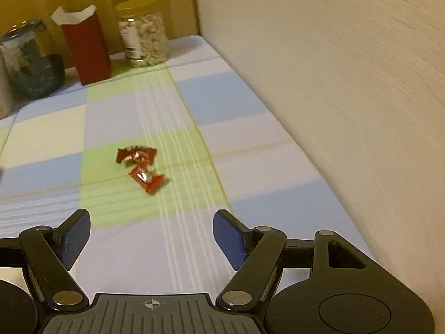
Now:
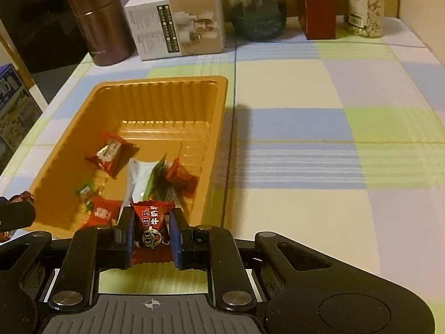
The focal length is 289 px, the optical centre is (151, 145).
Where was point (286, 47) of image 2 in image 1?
[59, 99]
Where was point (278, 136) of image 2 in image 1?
[16, 192]
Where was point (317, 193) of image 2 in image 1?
hidden
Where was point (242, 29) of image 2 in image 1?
[23, 91]
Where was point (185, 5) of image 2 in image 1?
out of view
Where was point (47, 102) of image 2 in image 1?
out of view
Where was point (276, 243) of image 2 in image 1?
on the gripper
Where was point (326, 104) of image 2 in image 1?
[69, 151]
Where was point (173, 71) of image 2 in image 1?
out of view
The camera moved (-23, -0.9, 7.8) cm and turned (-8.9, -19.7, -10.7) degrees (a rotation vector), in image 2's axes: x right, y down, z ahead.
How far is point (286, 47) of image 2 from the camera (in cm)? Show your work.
In image 1: (59, 99)
Lens distortion: too large to triangulate
Estimated depth ≈ 50.8 cm
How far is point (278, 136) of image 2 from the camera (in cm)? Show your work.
In image 1: (16, 192)
Lens distortion: too large to triangulate
Estimated depth ≈ 36.2 cm
